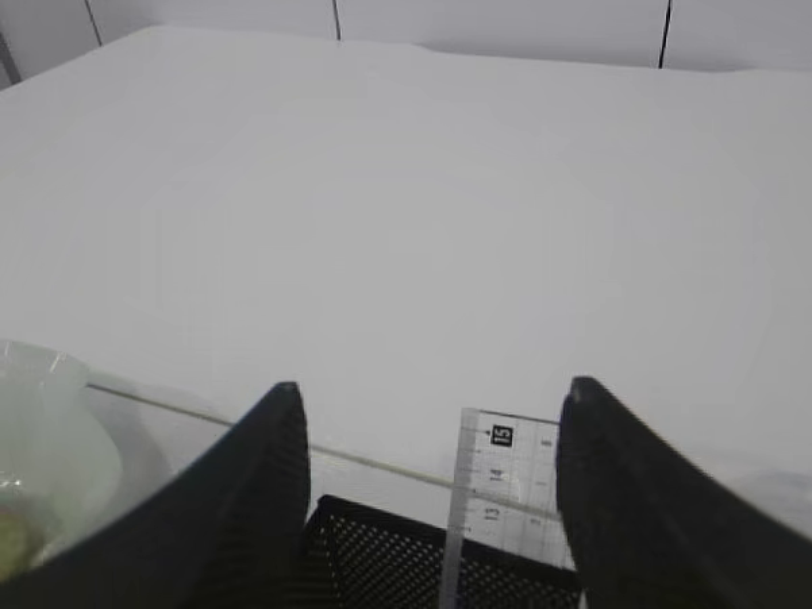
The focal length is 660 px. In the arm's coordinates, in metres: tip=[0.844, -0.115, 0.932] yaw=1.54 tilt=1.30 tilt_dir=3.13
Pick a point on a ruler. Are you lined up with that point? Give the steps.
Ruler: pixel (503, 488)
Spot straight below the gripper: (440, 570)
Error right in the picture ≈ 0.016 m
Error up in the picture ≈ 0.010 m
Picture right, in the arm's axes = (cos(yaw), sin(yaw)) = (cos(1.54), sin(1.54)) = (0.031, 1.000)
Picture up, in the arm's axes = (-sin(yaw), cos(yaw)) = (-1.000, 0.031)
Move = error right × picture right + error up × picture up = 0.016 × (0.031, 1.000) + 0.010 × (-1.000, 0.031) = (-0.010, 0.016) m
Target = tip + move = (0.844, -0.115) + (-0.010, 0.016) = (0.834, -0.099) m
Distance to move = √((-0.010)² + 0.016²) = 0.019 m
Lined up (within 0.02 m)? 0.019 < 0.02, so yes
